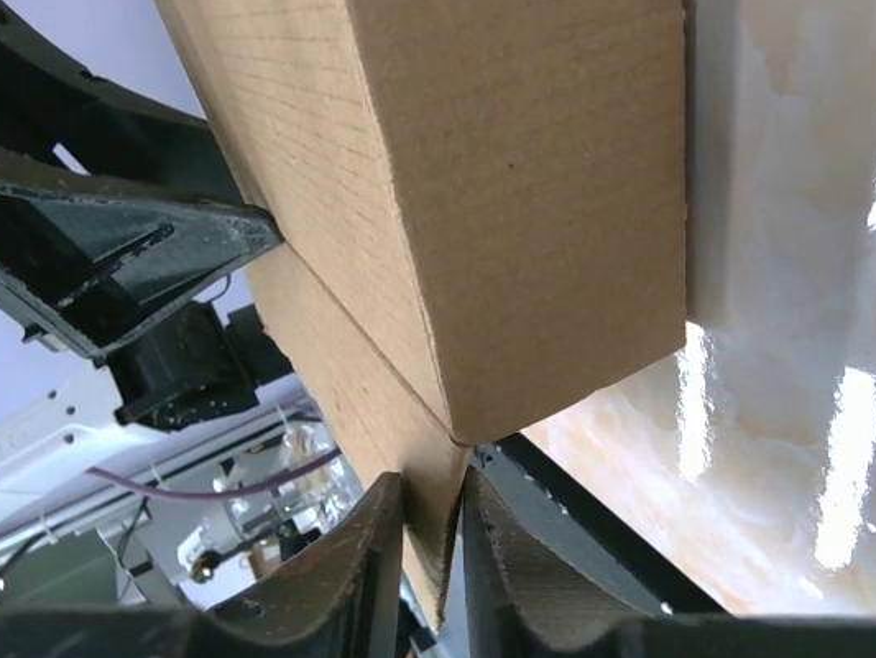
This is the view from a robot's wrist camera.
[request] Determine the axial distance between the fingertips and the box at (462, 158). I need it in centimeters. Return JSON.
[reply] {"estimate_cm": 0.5}
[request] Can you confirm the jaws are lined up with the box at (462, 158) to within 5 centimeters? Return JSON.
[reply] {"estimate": false}
